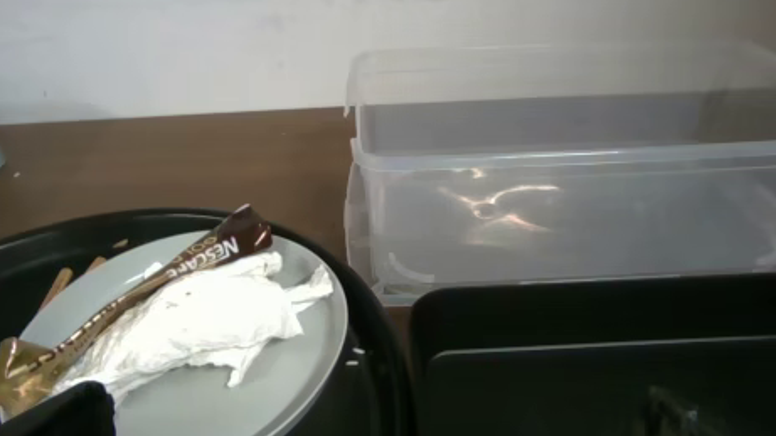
The pale plate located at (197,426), relative to the gripper: left side or right side? Tell me briefly.
Answer:
Left, as far as I can tell.
Along the approach direction, how far must the gripper still advance to reach the pale plate? Give it in mm. Tell me briefly.
Answer:
Looks like 134 millimetres.
Give the up/down error between the gripper's forward axis and the pale plate, measured in the wrist camera view. Give it in mm. Tell me briefly.
Answer:
143 millimetres down relative to the gripper axis.
